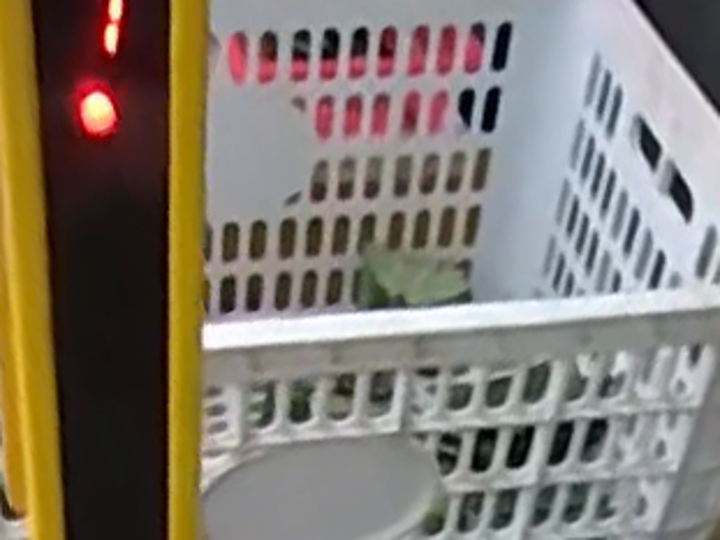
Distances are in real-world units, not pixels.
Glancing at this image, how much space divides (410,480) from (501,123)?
0.340m

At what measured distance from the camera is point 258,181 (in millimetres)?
975

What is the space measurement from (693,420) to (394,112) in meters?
0.332

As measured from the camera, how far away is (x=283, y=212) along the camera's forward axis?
3.258 ft

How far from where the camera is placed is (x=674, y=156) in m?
0.827

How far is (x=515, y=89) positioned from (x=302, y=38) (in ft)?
0.488

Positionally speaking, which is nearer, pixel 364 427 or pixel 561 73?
pixel 364 427

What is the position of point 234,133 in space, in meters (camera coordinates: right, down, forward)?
(-0.082, -0.088, 0.952)

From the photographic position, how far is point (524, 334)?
0.663 metres

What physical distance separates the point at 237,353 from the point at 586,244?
0.399 meters

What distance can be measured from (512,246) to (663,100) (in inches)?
8.06

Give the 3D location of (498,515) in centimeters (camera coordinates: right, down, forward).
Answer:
(7.3, 12.9, 75.5)

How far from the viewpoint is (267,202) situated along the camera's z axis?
0.985 m

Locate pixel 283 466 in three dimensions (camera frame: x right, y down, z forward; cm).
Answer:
(-3.7, 9.5, 69.1)

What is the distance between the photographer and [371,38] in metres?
0.928

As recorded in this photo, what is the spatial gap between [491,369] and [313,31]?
32.1cm

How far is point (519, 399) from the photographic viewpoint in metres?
0.693

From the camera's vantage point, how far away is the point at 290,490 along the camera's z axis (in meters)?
0.706

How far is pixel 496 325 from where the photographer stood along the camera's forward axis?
65.3cm

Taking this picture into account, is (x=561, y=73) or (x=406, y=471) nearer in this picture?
(x=406, y=471)
